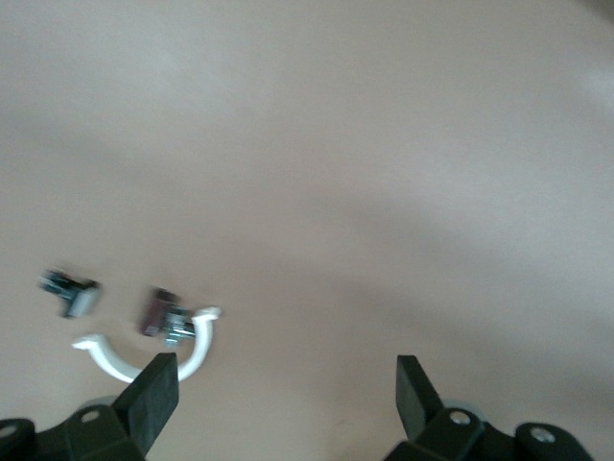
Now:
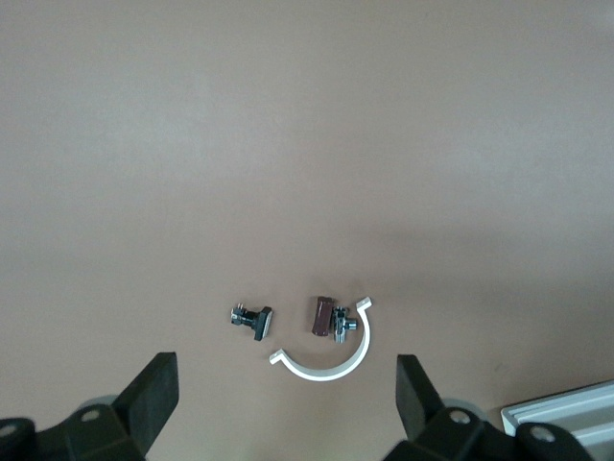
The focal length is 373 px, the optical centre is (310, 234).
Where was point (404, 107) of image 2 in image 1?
[327, 98]
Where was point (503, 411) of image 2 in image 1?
out of view
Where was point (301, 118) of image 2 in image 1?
[195, 66]
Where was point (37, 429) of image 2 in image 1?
on the gripper
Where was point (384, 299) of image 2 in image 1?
[236, 314]
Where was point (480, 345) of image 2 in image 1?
[330, 395]
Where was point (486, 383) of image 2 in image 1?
[325, 435]
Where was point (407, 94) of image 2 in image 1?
[335, 84]
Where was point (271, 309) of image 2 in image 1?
[98, 285]
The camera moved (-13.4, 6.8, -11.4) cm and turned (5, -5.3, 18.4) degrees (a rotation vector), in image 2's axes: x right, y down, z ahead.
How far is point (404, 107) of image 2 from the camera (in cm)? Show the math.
Match in image 1: (327, 98)
Lens distortion: small
Without the rotation = (327, 98) rotated by (-5, 5.3, -18.4) degrees = (322, 129)
Parallax in x = 322 - 404 = -82 px
Pixels from centre = 322 - 310 = 12 px
Depth = (focal length * move right - pixels from centre * move ahead) / parallax = (373 * (-13.4) - 12 * (-11.4)) / (-82) = (-4998.2 - (-136.8)) / (-82) = -4861.4 / (-82) = 59.3 cm
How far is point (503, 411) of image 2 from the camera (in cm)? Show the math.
Match in image 1: out of view, so can't triangulate
Depth by eye: about 65.9 cm
